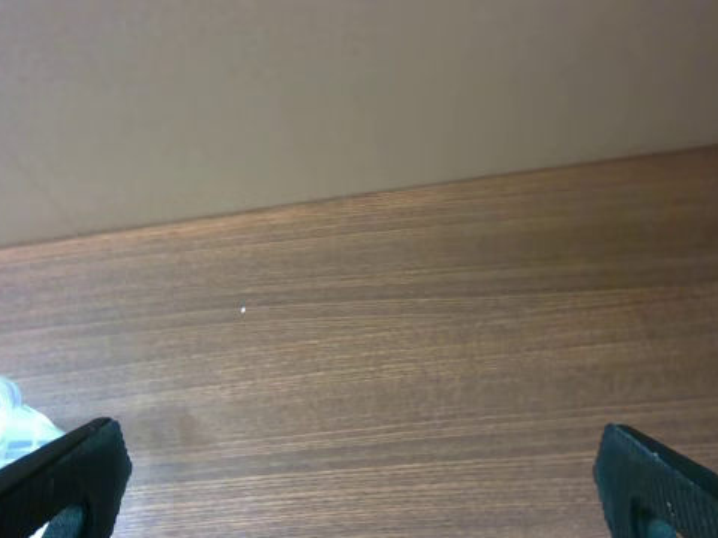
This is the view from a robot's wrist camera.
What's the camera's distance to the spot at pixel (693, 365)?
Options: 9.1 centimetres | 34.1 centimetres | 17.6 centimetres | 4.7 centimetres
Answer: 34.1 centimetres
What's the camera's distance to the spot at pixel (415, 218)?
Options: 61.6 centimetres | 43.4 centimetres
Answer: 43.4 centimetres
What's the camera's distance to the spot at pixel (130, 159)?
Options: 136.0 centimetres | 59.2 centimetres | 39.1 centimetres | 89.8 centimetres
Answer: 39.1 centimetres
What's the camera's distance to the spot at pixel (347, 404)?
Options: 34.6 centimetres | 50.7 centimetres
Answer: 34.6 centimetres
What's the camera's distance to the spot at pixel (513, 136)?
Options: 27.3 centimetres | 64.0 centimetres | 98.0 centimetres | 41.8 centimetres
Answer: 41.8 centimetres
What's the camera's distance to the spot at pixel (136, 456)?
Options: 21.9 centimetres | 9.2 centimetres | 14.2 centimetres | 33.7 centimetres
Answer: 33.7 centimetres
